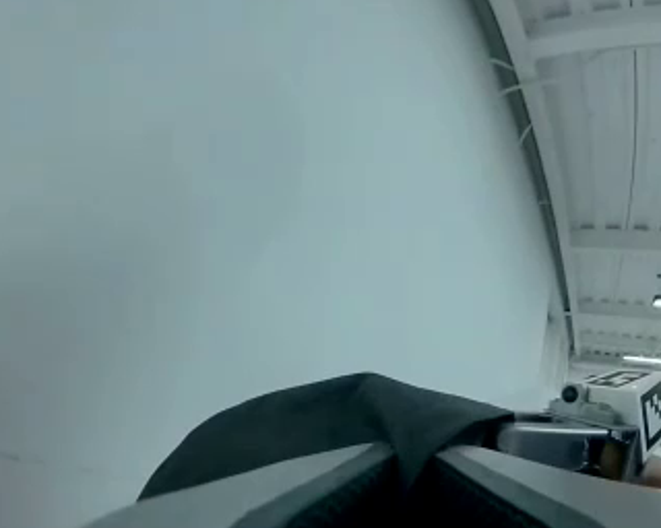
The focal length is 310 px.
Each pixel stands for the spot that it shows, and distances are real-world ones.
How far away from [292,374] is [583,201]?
2.582 metres

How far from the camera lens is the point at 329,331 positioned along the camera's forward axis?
58.8 centimetres

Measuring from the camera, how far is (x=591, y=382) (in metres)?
0.224

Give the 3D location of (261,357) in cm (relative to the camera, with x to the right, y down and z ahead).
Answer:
(-11.1, 14.4, 48.3)

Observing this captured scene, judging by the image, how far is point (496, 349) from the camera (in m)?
1.338

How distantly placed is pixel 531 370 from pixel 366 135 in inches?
88.16

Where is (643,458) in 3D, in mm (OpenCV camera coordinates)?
(246, 158, 142)

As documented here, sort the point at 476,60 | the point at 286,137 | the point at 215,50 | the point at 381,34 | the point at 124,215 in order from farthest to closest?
the point at 476,60 > the point at 381,34 > the point at 286,137 > the point at 215,50 > the point at 124,215

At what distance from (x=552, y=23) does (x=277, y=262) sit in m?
1.634

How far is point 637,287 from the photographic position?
8.250 ft

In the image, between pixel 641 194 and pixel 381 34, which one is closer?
pixel 381 34

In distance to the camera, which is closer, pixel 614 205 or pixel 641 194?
pixel 641 194

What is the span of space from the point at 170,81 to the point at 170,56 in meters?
0.037

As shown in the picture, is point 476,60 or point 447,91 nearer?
point 447,91

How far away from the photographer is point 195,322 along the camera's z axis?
1.364ft

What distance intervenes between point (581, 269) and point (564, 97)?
2248 mm

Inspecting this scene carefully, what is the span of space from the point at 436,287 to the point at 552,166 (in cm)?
144.5

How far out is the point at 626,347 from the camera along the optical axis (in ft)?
12.527

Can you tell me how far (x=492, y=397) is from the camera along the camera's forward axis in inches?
52.05

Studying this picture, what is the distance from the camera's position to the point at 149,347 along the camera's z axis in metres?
0.370

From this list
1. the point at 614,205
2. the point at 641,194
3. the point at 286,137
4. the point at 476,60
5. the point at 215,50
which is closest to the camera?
the point at 215,50

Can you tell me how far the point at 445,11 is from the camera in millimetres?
970

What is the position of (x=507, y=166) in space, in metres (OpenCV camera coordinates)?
(0.894, -0.539, 1.433)
